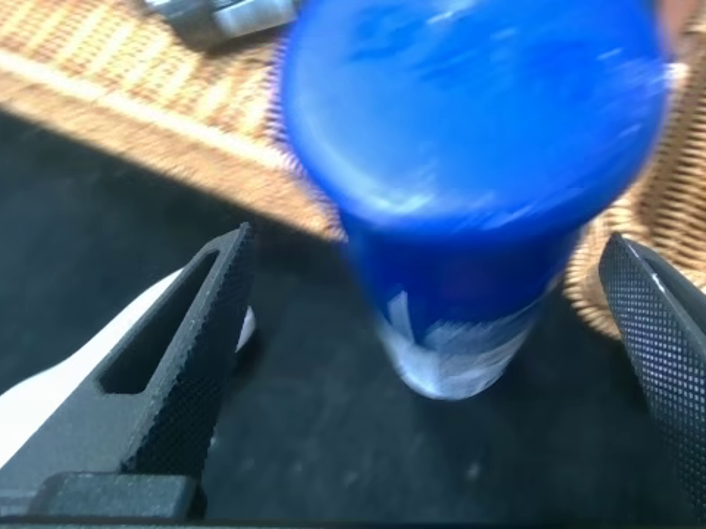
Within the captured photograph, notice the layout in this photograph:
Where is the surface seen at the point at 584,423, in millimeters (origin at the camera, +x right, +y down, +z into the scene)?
(95, 66, 187)

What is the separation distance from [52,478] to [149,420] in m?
0.013

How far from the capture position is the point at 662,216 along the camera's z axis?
21.0cm

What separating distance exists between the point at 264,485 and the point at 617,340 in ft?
0.538

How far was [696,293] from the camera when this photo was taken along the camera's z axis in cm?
9.5

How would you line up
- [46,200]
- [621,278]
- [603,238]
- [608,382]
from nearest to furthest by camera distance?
[621,278] < [603,238] < [608,382] < [46,200]

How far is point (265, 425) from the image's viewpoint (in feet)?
0.709

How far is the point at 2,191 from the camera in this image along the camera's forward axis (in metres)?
0.306

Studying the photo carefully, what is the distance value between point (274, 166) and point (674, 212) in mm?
180

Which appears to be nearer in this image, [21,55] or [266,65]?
[266,65]

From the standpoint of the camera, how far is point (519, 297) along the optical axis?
0.278 ft

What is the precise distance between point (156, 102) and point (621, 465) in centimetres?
29.8

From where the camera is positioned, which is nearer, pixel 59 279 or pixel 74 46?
pixel 59 279

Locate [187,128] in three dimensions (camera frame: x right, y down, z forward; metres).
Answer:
(-0.068, -0.057, 0.205)

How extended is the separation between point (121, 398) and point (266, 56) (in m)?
0.246

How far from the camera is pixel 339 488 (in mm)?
200

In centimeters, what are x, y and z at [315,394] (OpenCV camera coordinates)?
(-1.6, 5.9, 21.6)

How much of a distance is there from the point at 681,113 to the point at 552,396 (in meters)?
0.157

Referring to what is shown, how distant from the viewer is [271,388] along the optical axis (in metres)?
0.222

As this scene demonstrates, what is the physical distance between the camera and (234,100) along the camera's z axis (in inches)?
10.73

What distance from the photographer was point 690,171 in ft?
0.700

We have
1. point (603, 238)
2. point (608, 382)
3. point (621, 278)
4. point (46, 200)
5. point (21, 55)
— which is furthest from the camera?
point (21, 55)
